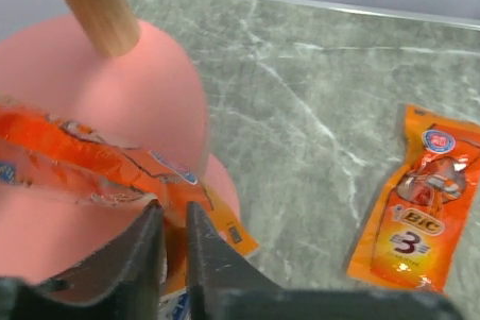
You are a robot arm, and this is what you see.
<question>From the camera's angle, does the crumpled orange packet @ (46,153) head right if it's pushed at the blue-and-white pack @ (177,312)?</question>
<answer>Yes</answer>
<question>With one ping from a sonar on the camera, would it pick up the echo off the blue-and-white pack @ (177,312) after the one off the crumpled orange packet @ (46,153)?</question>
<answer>Yes</answer>
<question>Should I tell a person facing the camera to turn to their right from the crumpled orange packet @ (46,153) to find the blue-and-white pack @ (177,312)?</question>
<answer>No</answer>
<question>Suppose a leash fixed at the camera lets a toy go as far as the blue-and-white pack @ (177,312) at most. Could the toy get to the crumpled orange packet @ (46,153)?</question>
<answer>Yes</answer>
